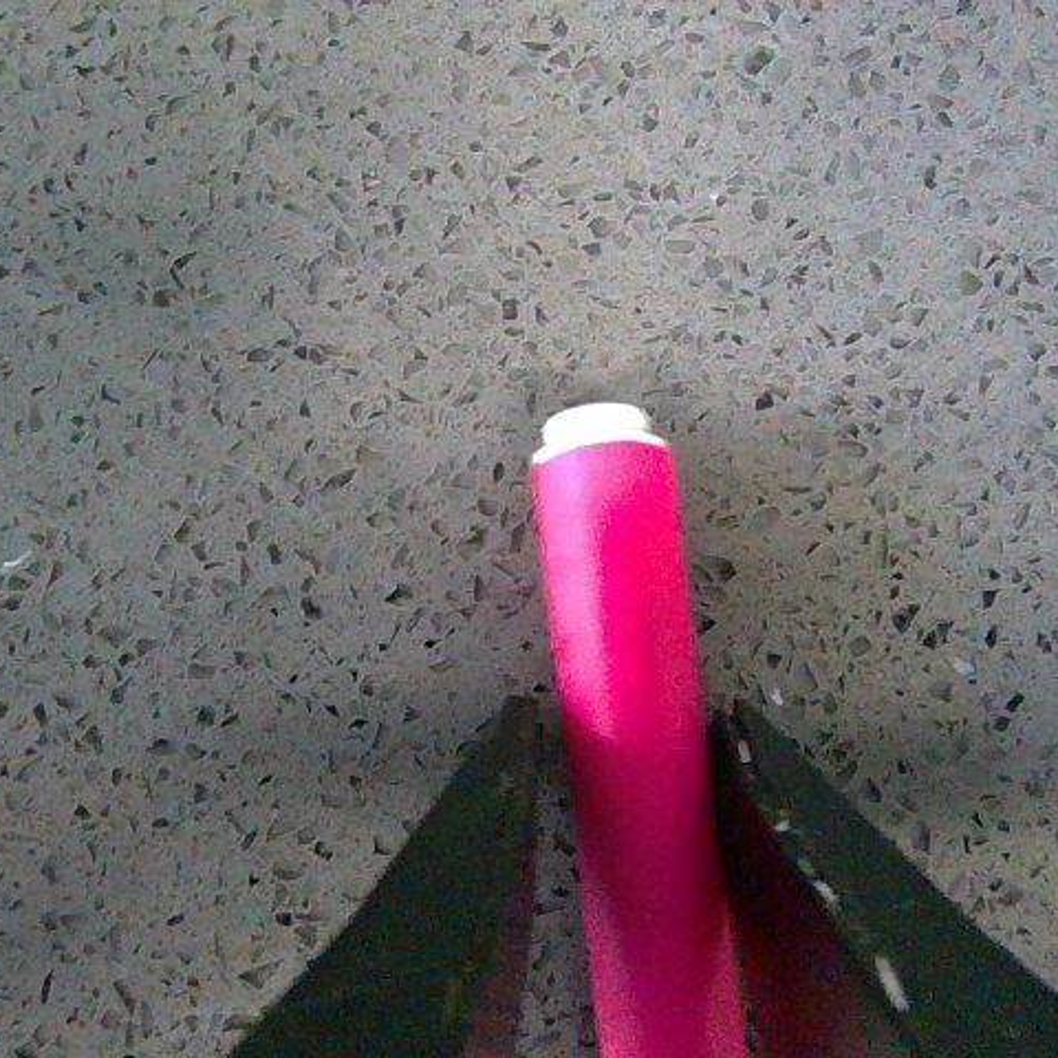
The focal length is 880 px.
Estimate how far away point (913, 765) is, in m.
0.107
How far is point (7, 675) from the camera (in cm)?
10.3
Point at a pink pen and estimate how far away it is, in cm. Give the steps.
Pixel: (666, 990)
Edges: (567, 742), (705, 726)
Size in pixels = √((705 - 567)² + (742 - 726)²) = 139 px
Physical size ≈ 1.4 cm
Depth = focal length × physical size / size in pixels = 880 × 1.4 / 139 = 8.9 cm
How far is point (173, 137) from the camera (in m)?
0.109
